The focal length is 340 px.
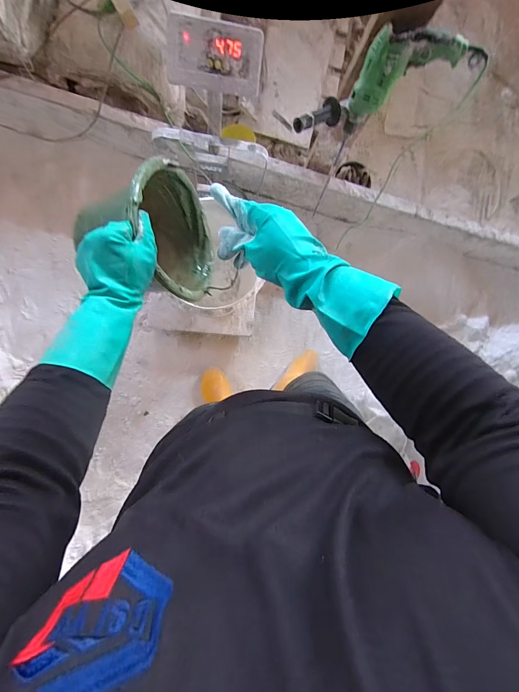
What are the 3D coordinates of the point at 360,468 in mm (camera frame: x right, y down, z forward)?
(82, 99, 272)

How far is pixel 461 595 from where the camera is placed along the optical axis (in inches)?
6.26

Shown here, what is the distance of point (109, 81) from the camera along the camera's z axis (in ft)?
3.585

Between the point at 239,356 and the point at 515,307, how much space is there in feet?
4.088

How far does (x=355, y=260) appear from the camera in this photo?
1.519 m

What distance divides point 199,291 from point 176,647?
518mm

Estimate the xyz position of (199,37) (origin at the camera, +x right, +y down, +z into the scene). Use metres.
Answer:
(-0.119, -0.614, 0.668)

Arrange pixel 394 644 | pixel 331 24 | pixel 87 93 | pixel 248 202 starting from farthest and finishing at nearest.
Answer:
pixel 331 24 → pixel 87 93 → pixel 248 202 → pixel 394 644

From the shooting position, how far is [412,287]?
1.555 m

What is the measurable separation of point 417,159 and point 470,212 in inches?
13.84

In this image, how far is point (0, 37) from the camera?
94.7cm

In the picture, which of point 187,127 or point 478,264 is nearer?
point 187,127

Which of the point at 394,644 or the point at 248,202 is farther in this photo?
the point at 248,202

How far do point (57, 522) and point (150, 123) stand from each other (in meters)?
1.235

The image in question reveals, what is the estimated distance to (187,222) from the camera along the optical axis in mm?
679

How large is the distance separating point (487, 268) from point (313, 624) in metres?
1.672

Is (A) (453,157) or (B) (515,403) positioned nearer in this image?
(B) (515,403)

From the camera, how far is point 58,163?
1275 millimetres

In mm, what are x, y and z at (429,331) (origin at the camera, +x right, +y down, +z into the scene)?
(166, -15, 328)

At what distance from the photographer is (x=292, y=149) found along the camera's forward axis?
1351 millimetres

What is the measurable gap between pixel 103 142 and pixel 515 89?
6.263 feet

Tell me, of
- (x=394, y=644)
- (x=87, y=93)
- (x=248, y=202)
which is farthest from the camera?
(x=87, y=93)

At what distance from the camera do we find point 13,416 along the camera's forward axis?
31.8cm
